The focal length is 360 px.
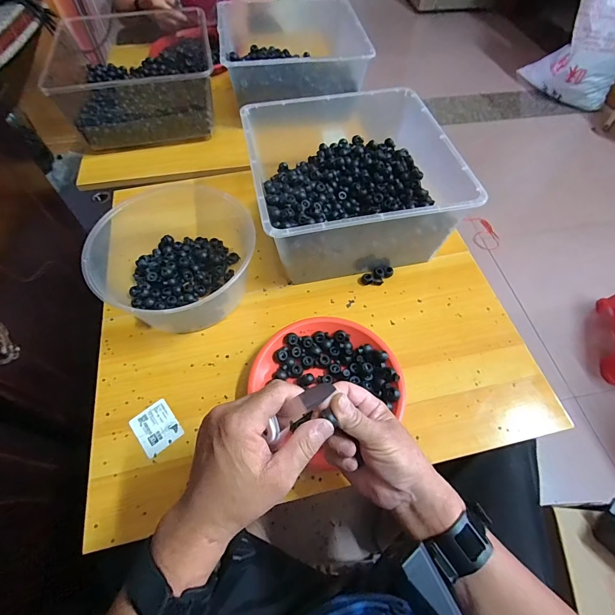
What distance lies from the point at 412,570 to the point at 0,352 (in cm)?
53.0

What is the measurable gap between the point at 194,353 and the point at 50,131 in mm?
1256

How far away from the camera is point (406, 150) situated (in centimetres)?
62.7

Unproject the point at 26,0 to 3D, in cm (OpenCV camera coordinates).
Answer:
(-71.0, -77.3, 90.3)

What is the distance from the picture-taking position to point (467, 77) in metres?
1.803

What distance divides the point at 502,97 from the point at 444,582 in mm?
1772

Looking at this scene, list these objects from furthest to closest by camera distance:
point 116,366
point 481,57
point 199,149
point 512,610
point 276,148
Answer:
1. point 481,57
2. point 199,149
3. point 276,148
4. point 116,366
5. point 512,610

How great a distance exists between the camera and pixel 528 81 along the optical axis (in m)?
1.560

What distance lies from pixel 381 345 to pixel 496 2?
245.5cm

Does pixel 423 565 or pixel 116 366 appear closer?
pixel 423 565

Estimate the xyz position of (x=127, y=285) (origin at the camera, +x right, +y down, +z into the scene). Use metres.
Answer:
(-0.281, -0.034, 0.559)

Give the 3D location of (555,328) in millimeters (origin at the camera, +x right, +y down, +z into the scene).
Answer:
(733, 62, 1060)

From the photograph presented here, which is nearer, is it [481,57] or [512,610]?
[512,610]

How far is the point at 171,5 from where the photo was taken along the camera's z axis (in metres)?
0.861

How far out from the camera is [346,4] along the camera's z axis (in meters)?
0.773

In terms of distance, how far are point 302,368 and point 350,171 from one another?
13.81 inches

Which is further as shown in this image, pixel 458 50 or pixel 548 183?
pixel 458 50

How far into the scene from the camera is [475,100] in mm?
1569

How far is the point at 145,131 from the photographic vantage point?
71.1 centimetres

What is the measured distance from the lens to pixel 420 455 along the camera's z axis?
33.0 centimetres

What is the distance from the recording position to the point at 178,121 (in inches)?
27.69

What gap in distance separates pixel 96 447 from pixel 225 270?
11.66 inches

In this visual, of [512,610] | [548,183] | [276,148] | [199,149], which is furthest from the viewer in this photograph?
[548,183]
